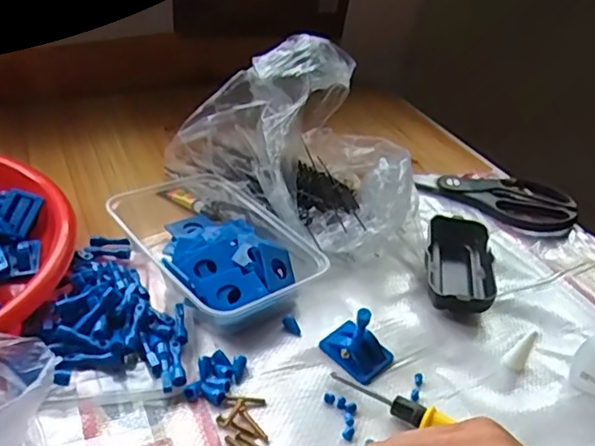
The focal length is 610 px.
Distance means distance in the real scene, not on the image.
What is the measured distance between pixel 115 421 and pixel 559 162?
53.22 inches

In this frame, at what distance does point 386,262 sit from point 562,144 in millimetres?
1088

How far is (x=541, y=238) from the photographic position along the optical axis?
57.7 centimetres

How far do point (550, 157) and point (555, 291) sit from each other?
3.399ft

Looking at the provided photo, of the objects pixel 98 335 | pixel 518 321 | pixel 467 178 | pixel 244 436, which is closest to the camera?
pixel 244 436

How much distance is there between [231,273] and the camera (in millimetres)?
464

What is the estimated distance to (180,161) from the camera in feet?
1.983

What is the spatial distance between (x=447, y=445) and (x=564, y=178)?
54.69 inches

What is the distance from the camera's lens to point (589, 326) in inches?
18.82

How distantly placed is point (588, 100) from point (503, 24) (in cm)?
25.4

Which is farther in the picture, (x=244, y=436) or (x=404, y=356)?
(x=404, y=356)

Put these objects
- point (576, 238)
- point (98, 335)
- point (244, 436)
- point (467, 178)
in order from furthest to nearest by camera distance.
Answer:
point (467, 178) → point (576, 238) → point (98, 335) → point (244, 436)

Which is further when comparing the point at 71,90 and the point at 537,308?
the point at 71,90

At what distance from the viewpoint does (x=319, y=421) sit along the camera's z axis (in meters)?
0.388

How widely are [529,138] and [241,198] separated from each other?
3.643ft

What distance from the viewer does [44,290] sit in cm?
44.7

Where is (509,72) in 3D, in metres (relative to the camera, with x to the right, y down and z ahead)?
(0.487, -0.346, 1.407)

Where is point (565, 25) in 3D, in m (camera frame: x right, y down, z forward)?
(0.561, -0.414, 1.286)

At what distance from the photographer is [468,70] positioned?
1447 millimetres

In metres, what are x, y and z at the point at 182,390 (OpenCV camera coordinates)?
(-0.074, 0.108, 0.396)

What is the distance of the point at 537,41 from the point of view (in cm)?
133.3

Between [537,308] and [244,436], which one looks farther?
[537,308]

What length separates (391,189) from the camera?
1.679 ft
